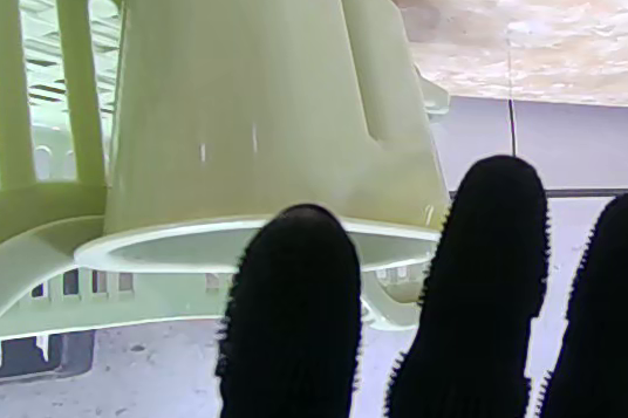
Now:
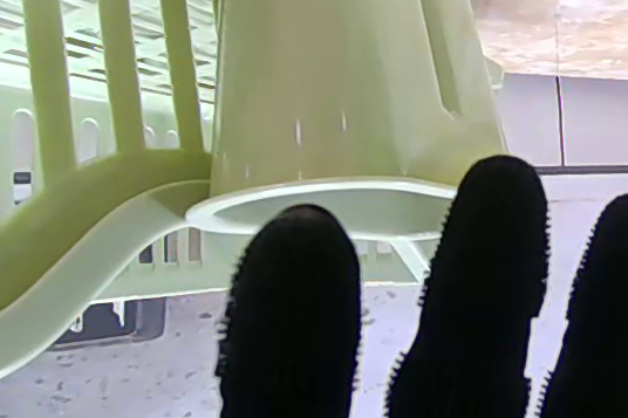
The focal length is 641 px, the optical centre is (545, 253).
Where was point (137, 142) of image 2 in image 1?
[25, 175]
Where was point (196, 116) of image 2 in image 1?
[97, 148]
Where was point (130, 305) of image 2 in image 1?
[55, 338]
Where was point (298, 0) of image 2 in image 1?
[205, 23]
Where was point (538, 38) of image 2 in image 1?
[487, 61]
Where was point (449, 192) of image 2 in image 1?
[371, 227]
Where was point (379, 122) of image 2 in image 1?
[293, 153]
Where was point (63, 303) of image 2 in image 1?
out of view
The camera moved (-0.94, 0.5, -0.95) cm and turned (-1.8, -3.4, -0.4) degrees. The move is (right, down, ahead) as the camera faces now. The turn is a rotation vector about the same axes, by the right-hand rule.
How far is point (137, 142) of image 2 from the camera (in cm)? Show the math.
Same point in image 1: (25, 175)
Lens distortion: small
Without the rotation = (25, 175) rotated by (1.8, 3.4, 0.4) degrees = (84, 155)
Disparity in x = 84 - 137 = -53 px
Pixels from centre = 84 - 545 = -461 px
Depth = (focal length × move right - pixels from centre × move ahead) / disparity = (641 × (-0.94) - (-461) × (-0.95)) / (-53) = (-602.54 - 437.95) / (-53) = -1040.49 / (-53) = 19.6 cm
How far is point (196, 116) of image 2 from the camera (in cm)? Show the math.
Same point in image 1: (97, 148)
Lens distortion: small
Without the rotation = (97, 148) rotated by (1.8, 3.4, 0.4) degrees = (150, 129)
Disparity in x = 150 - 196 = -46 px
Pixels from centre = 150 - 545 = -395 px
Depth = (focal length × move right - pixels from centre × move ahead) / disparity = (641 × (-0.94) - (-395) × (-0.95)) / (-46) = (-602.54 - 375.25) / (-46) = -977.79 / (-46) = 21.3 cm
